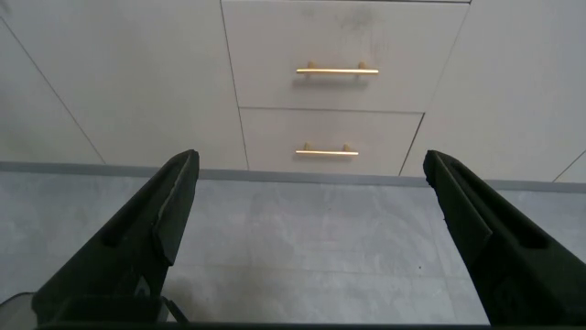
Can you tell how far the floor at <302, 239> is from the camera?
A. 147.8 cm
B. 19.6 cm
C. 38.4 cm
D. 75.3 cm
D.
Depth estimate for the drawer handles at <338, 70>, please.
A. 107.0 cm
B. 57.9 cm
B.
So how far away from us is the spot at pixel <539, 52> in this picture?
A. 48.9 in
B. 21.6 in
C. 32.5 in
B.
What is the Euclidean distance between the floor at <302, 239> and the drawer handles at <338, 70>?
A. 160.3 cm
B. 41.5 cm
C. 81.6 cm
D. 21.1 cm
B.
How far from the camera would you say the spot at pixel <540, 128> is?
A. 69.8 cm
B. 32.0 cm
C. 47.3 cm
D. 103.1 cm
A.
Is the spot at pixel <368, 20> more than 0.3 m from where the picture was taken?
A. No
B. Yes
B.
